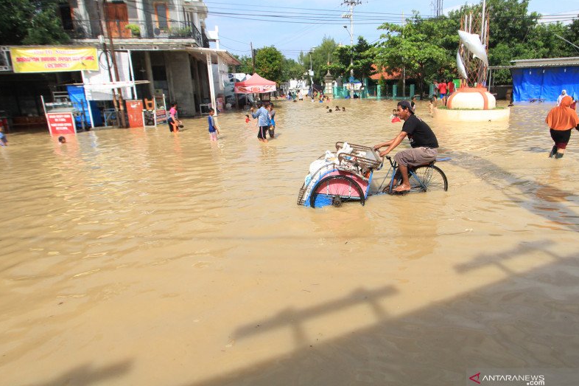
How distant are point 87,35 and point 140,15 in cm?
368

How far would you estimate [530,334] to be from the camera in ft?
9.85

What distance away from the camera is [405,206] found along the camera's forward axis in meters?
6.15

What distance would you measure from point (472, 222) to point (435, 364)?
3.16m

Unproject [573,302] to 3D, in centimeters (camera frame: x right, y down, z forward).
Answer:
(255, 99, 337)

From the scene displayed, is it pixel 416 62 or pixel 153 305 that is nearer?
pixel 153 305

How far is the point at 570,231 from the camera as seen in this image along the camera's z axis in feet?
16.2

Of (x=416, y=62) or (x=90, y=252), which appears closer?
(x=90, y=252)

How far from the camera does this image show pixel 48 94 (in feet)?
84.2

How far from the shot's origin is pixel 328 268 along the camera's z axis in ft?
13.9

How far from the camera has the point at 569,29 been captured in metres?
36.5

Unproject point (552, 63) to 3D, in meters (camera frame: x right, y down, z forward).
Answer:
(20.73, -10.15, 29.55)

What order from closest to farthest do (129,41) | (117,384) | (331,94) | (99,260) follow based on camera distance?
(117,384) < (99,260) < (129,41) < (331,94)

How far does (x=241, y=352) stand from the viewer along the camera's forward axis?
2991 millimetres

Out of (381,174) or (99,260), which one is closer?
(99,260)

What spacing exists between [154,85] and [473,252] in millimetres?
27635

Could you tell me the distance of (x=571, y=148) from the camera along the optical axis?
1058cm

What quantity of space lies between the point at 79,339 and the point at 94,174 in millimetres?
7650

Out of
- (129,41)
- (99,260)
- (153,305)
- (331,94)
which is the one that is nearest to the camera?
(153,305)

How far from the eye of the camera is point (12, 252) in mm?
5092

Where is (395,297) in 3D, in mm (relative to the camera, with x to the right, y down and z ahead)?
(1016, 998, 3617)

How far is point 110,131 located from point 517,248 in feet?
67.1

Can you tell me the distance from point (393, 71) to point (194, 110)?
23.4 m
